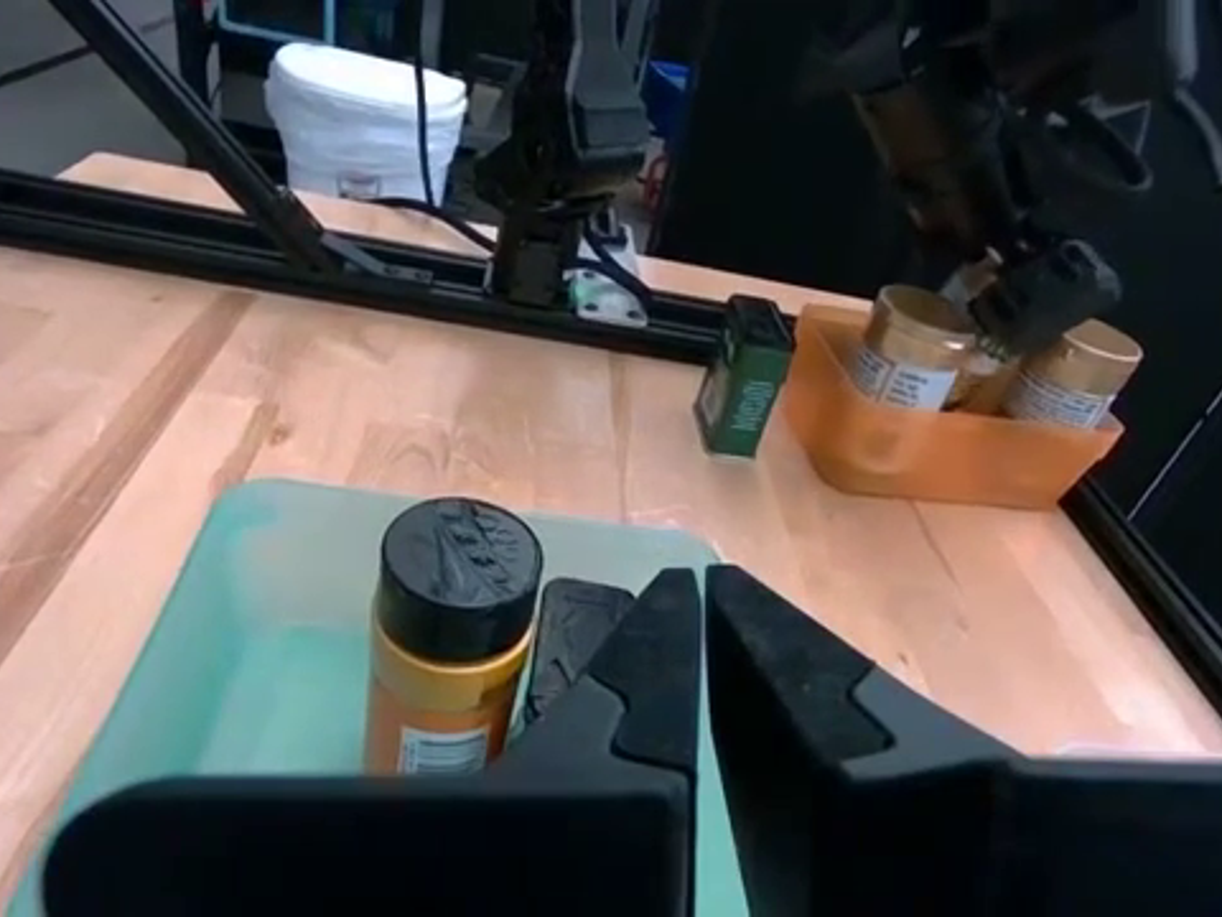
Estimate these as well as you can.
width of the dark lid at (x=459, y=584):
4.1 centimeters
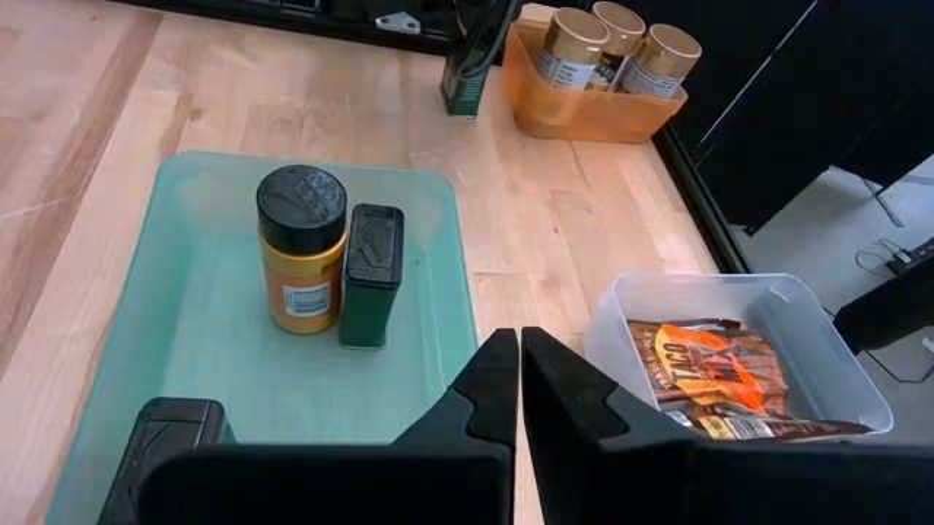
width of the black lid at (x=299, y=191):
4.1 centimeters
